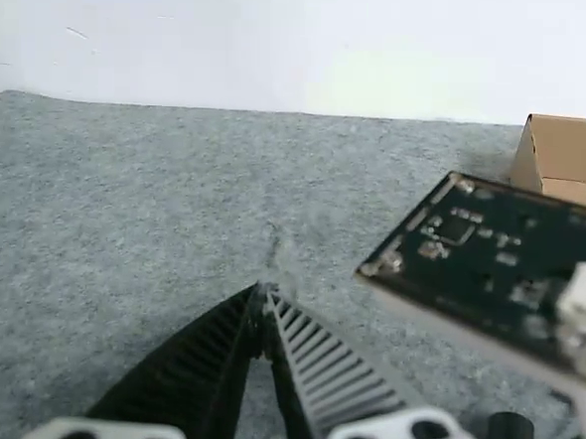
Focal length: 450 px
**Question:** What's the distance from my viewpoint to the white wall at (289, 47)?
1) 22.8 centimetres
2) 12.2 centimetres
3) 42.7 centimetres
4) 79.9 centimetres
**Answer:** 3

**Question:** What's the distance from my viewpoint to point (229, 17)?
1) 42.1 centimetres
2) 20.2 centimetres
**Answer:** 1

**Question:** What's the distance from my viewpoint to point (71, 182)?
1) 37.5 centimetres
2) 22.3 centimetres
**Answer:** 1

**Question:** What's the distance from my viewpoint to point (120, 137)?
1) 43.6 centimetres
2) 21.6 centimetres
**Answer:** 1

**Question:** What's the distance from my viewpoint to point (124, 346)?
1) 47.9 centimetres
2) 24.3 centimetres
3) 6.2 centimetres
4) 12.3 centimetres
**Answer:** 2

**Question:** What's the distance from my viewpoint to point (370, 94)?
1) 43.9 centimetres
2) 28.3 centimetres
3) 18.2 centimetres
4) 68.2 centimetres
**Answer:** 1

